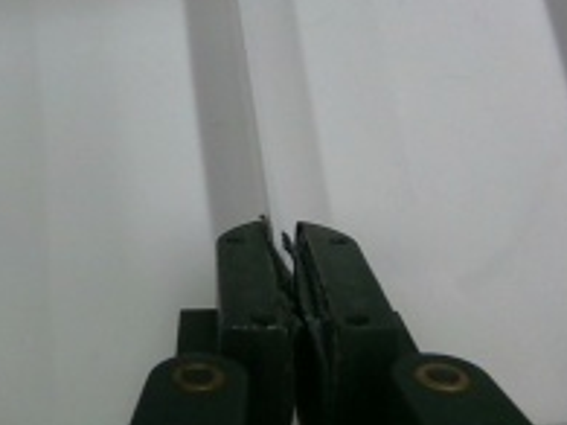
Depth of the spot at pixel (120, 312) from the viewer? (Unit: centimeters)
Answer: It's 18.6 centimetres away.
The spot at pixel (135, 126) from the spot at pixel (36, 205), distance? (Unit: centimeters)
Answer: They're about 4.1 centimetres apart.
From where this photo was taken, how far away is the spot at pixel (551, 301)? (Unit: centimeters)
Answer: It's about 19.1 centimetres away.
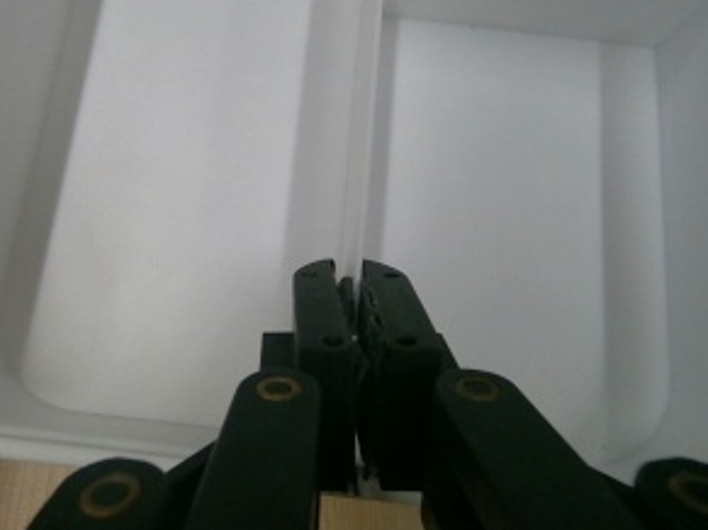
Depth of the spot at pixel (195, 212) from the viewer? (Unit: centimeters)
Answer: It's 17.9 centimetres away.
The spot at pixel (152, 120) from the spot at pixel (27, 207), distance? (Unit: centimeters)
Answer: They're about 5.2 centimetres apart.
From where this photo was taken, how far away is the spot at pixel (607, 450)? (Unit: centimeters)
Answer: It's about 18.4 centimetres away.
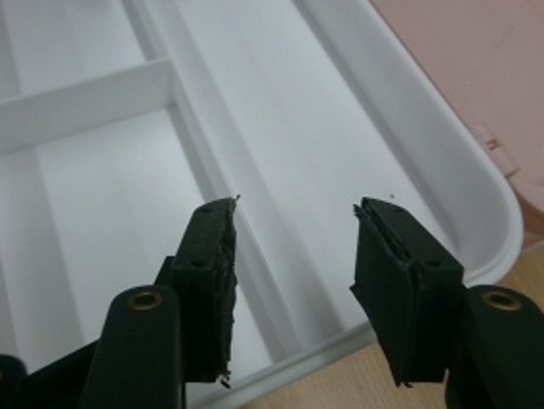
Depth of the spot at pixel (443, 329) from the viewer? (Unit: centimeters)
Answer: It's 7.1 centimetres away.
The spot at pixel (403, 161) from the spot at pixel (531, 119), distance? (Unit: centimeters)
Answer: They're about 8.2 centimetres apart.
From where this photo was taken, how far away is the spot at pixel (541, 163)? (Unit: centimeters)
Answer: It's about 18.8 centimetres away.
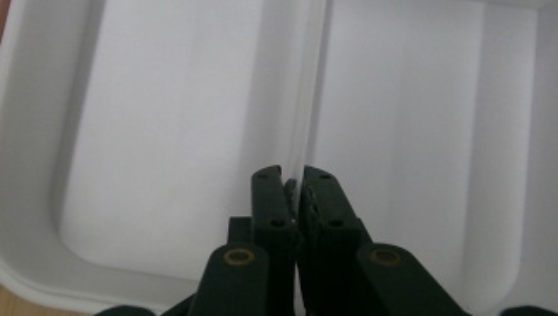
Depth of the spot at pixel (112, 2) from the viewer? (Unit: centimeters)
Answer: It's 19.3 centimetres away.
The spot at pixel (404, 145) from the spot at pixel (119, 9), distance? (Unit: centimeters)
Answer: They're about 16.4 centimetres apart.
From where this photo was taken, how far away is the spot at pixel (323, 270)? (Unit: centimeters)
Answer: It's about 8.1 centimetres away.
